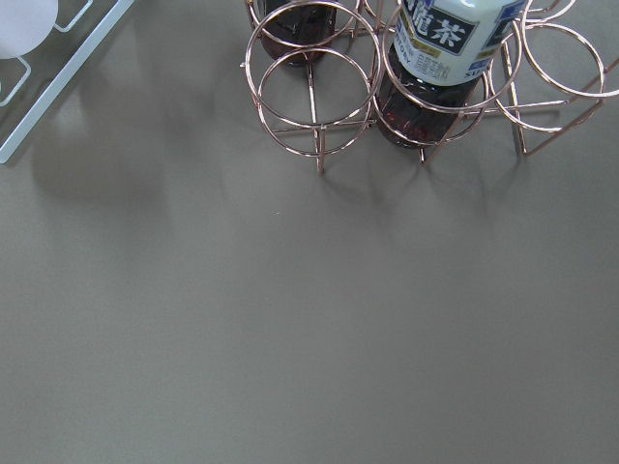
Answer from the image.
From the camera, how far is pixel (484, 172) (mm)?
394 mm
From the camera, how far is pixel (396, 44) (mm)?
290 mm
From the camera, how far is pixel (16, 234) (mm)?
398 mm
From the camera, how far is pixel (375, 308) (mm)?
379 mm
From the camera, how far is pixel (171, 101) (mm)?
412 mm
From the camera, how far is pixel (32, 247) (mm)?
396 mm
